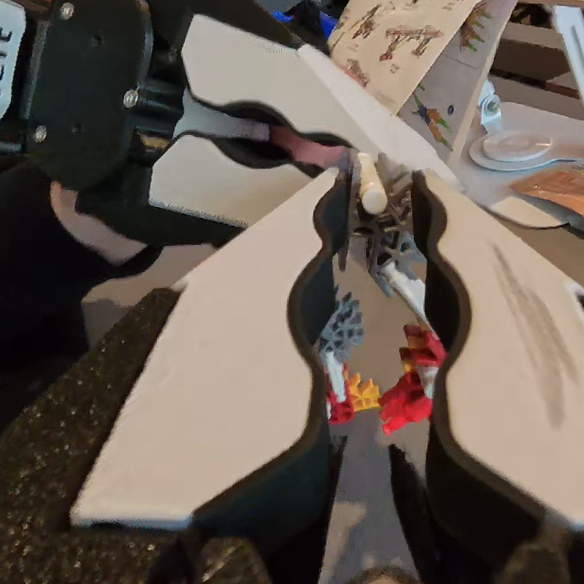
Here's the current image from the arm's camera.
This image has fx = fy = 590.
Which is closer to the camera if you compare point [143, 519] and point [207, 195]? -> point [143, 519]
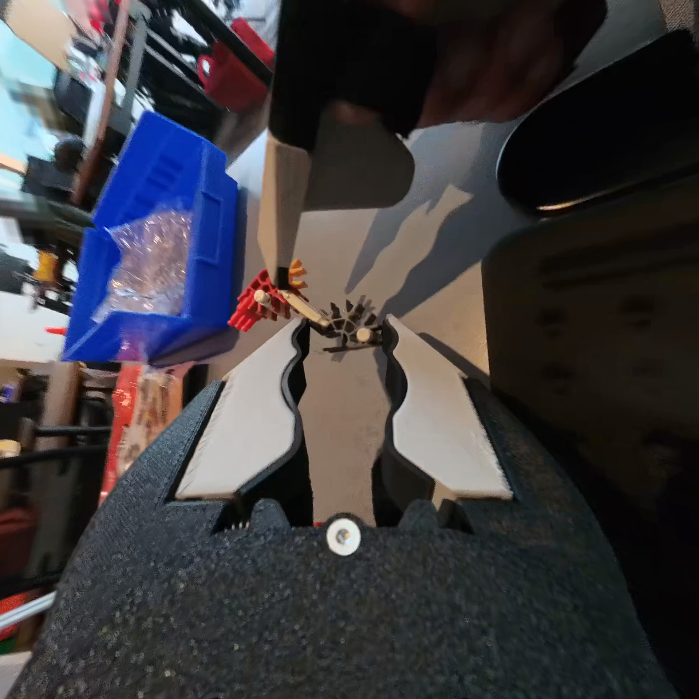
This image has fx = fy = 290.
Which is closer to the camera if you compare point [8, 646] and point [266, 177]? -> point [266, 177]
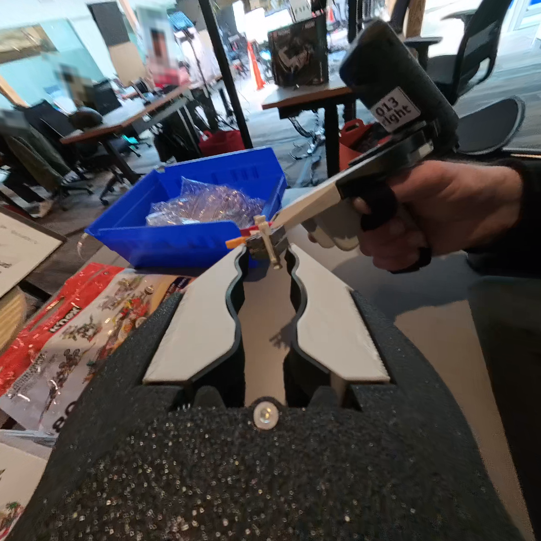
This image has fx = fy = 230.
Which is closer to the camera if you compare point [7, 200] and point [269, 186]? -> point [269, 186]
